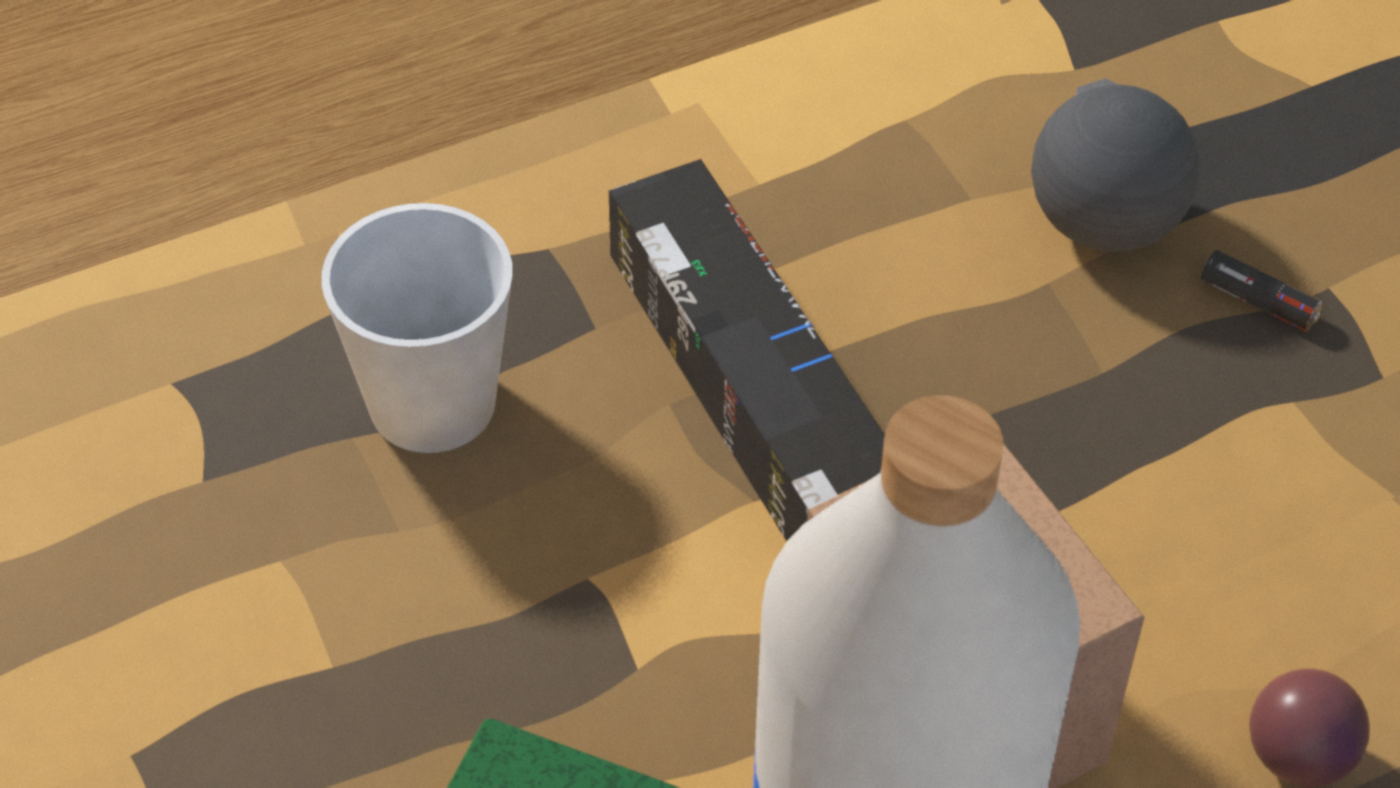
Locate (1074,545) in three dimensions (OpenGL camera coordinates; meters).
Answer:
(0.130, -0.053, -0.892)

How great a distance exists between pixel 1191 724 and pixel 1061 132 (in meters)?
0.259

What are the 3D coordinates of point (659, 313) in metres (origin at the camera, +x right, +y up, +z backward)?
(-0.017, 0.033, -1.064)

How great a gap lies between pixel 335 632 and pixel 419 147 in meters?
1.148

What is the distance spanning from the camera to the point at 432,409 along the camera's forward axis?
100.8 cm

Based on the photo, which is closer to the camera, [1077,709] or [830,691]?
[830,691]

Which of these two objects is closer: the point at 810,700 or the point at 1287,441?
the point at 810,700

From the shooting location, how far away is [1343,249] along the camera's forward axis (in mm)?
1110

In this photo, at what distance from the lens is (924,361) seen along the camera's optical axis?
1.069 metres

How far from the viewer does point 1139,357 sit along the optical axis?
1.071 metres

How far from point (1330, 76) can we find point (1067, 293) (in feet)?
0.614

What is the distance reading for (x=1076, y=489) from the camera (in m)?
1.028

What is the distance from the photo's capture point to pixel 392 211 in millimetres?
1010

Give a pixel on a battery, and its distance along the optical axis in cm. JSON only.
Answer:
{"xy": [1261, 290], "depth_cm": 107.8}

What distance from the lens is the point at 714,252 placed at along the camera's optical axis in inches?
41.30

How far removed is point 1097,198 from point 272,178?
113.1 cm

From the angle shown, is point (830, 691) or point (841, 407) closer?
point (830, 691)

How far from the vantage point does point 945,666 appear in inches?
26.49
